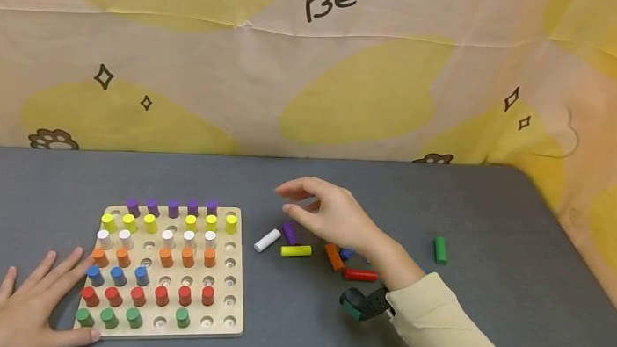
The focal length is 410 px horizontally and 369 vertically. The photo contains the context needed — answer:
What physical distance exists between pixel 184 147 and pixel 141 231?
177 mm

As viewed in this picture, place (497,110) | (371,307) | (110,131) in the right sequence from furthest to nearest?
(497,110) → (110,131) → (371,307)

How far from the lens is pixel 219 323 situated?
490mm

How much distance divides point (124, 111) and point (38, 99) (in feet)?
0.390

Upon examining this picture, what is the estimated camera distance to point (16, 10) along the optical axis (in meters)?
0.432

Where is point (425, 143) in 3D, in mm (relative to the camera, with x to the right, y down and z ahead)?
(193, -57, 717)

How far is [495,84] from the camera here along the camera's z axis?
25.74 inches

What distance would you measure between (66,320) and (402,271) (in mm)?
382

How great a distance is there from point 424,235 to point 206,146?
368 mm

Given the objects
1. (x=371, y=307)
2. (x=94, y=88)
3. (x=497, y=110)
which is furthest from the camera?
(x=497, y=110)

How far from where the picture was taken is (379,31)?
52.3cm

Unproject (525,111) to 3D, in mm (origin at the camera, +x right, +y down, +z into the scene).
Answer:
(357, -116, 728)

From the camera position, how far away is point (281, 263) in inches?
22.49

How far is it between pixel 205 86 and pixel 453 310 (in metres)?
0.419

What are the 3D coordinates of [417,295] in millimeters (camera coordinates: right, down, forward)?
(106, 132, 436)

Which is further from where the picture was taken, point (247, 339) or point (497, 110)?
point (497, 110)

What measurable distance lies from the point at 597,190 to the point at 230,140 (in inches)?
20.83

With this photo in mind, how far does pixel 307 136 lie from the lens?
2.131 feet

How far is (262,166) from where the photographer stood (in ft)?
2.287

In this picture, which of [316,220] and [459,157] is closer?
[316,220]

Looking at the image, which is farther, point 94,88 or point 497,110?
point 497,110

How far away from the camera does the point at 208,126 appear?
621 mm

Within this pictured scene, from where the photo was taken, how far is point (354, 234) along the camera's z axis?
474 mm
